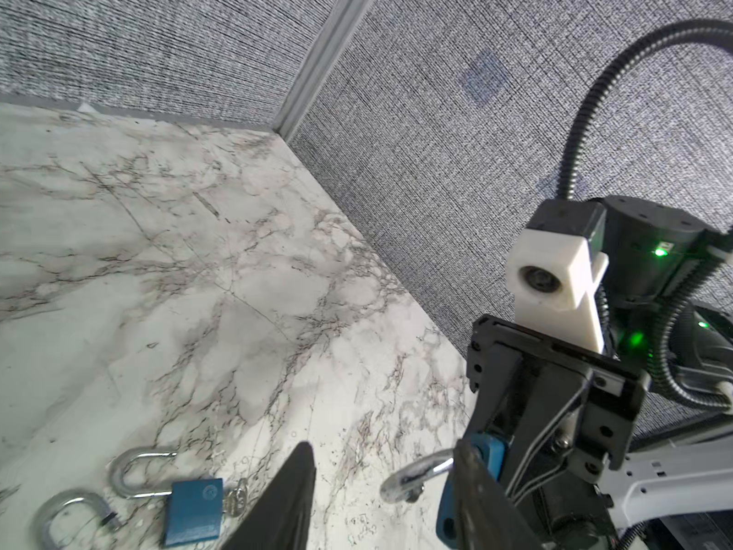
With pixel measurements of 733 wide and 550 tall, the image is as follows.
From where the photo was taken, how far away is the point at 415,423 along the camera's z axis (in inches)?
17.24

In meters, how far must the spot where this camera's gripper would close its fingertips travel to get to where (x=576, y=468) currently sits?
0.150

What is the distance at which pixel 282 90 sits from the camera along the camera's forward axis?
66.2 centimetres

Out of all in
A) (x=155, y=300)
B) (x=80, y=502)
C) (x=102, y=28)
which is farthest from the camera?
(x=102, y=28)

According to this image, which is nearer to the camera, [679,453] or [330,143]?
[679,453]

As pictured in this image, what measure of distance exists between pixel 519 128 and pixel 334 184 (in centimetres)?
40.0

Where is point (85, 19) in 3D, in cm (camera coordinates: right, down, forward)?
(-31.4, -26.7, 36.9)

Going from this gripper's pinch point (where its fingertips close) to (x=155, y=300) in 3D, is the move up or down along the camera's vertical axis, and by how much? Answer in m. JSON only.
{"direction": "up", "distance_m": 0.029}

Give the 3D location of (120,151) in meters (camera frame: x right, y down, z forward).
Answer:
(-0.295, -0.138, 0.389)

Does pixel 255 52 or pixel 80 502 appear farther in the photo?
pixel 255 52

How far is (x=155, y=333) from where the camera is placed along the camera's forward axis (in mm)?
292

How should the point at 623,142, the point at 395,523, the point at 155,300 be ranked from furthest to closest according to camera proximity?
the point at 623,142, the point at 395,523, the point at 155,300

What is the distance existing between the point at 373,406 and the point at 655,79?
0.631 m

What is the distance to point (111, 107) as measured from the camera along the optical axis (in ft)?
1.419

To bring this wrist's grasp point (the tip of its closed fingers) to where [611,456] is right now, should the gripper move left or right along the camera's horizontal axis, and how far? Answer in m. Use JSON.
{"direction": "right", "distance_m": 0.139}

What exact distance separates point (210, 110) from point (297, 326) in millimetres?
420

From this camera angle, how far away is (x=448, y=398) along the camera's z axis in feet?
1.729

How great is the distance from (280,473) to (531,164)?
631 millimetres

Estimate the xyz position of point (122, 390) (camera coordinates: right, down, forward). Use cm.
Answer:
(-19.3, 8.6, 25.2)

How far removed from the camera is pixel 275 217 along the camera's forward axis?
0.506 meters

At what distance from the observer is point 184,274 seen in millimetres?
346

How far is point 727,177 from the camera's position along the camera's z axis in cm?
45.6

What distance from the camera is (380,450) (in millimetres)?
374

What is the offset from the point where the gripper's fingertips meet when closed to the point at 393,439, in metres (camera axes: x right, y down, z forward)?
(0.032, 0.148, 0.302)

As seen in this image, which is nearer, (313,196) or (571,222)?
(571,222)

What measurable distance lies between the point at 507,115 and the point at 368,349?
18.25 inches
